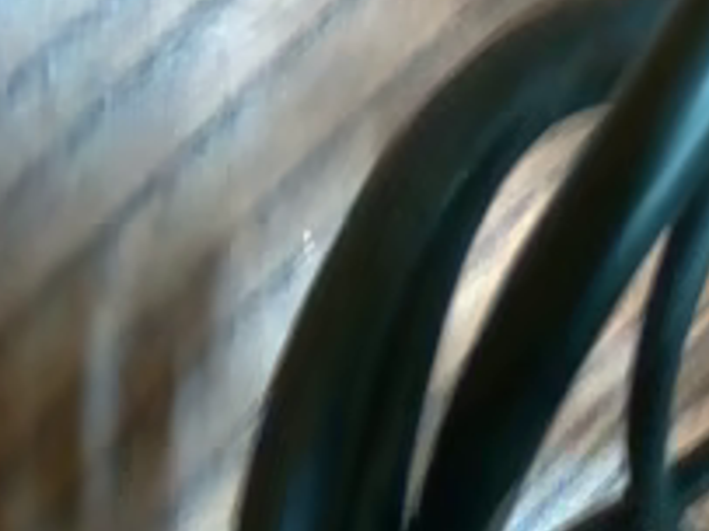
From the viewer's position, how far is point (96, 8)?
110 mm

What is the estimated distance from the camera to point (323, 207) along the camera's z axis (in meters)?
0.117

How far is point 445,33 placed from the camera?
0.121m

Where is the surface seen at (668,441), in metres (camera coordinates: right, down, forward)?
(0.038, 0.021, 0.131)

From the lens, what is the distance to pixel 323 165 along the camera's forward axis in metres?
0.117

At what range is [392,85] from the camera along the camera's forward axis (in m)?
0.119

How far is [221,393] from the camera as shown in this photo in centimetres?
11.5

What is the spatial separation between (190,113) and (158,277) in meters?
0.016

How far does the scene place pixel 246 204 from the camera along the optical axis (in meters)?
0.115

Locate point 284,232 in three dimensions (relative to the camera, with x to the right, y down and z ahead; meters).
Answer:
(-0.006, -0.003, 0.116)

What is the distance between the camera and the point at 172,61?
0.112m

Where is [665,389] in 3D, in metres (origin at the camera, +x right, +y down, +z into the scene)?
(0.035, 0.014, 0.123)

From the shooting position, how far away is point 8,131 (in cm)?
10.8
